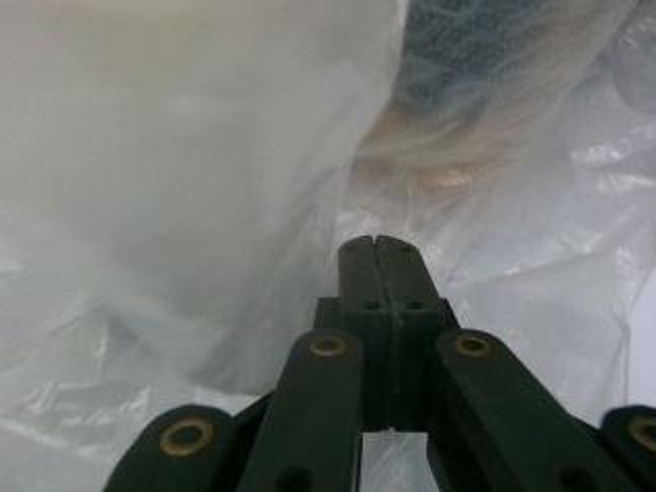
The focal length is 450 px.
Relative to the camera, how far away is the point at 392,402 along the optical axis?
7.8cm

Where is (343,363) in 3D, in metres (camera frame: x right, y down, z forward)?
(0.002, 0.017, 0.065)

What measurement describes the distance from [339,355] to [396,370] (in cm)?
1.5

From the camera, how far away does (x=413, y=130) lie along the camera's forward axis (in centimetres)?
15.5

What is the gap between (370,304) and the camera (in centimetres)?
8.1

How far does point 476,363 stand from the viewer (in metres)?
0.065

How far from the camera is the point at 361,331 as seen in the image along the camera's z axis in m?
0.078

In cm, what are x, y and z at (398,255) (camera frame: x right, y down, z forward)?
(1.6, 0.2, 9.9)

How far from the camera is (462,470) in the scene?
6.4cm

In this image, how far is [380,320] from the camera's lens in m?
0.077

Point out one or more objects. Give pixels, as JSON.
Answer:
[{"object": "filmy plastic bag", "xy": [101, 185]}]

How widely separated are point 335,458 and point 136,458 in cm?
2.4

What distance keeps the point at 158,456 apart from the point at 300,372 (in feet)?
0.069

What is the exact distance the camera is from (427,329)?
0.255ft
